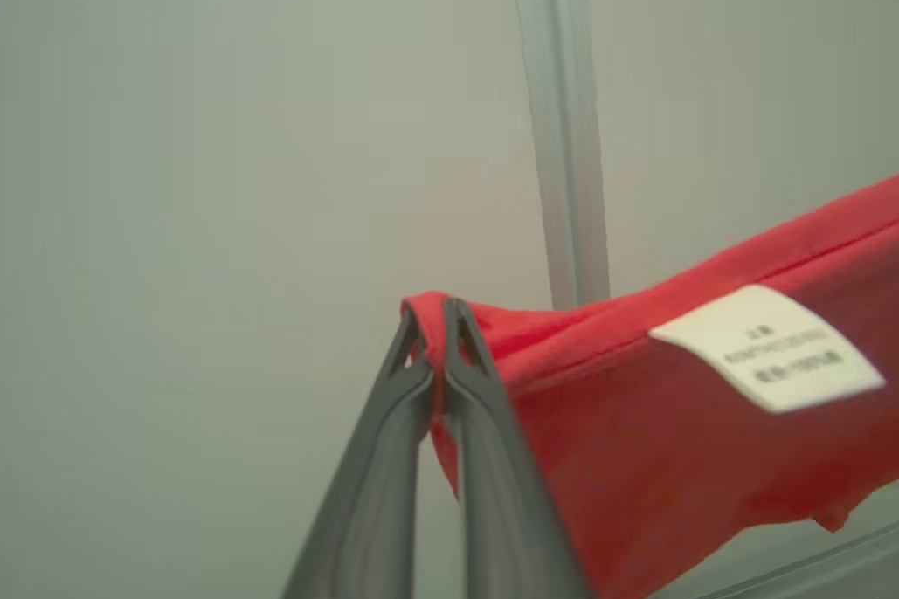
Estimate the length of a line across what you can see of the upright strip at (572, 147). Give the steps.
Real size: about 5.6 cm
Edge pixels: (535, 150), (600, 145)
Apparent size = sqrt((600 - 535)^2 + (150 - 145)^2) = 65 px
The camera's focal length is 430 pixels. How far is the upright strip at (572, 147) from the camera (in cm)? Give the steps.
Distance = focal length * real size / apparent size = 430 * 5.6 / 65 = 37.0 cm
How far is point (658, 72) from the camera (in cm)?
35.5
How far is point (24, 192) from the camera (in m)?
0.269
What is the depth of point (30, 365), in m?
0.295
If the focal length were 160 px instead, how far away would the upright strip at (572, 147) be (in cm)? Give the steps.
Distance = focal length * real size / apparent size = 160 * 5.6 / 65 = 13.8 cm
